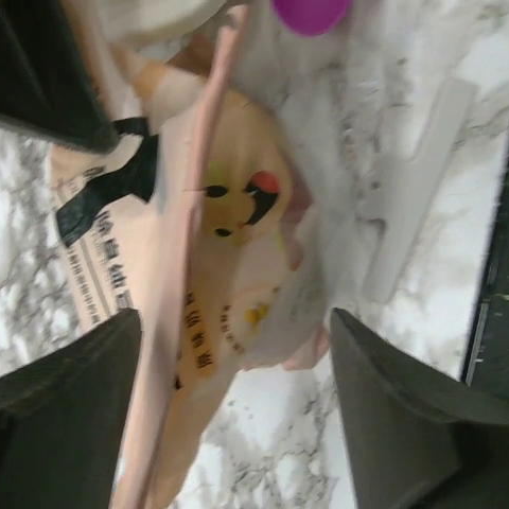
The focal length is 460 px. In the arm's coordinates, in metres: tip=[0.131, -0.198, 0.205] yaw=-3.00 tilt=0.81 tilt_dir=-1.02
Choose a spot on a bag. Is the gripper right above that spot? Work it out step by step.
Bag: at (188, 214)
Spot straight below the gripper: (349, 250)
Offset right in the image ≈ -0.029 m
Offset up in the image ≈ 0.032 m
Image right, in the arm's axes = (cos(yaw), sin(yaw)) = (cos(-3.00), sin(-3.00)) = (-0.990, -0.141)
Image up, in the arm's axes = (-sin(yaw), cos(yaw)) = (0.141, -0.990)
Move = offset right × image right + offset up × image up = -0.029 × (-0.990, -0.141) + 0.032 × (0.141, -0.990) = (0.033, -0.028) m
Target = tip + move = (0.131, -0.198) + (0.033, -0.028) = (0.164, -0.226) m
Length of the move = √(0.033² + (-0.028)²) = 0.043 m
Lined up (within 0.02 m)? 0.043 ≥ 0.02, so no
